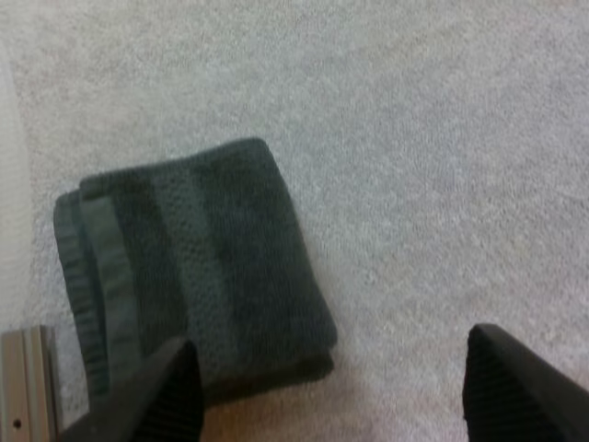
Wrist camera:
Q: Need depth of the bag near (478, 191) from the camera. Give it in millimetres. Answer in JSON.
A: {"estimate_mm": null}
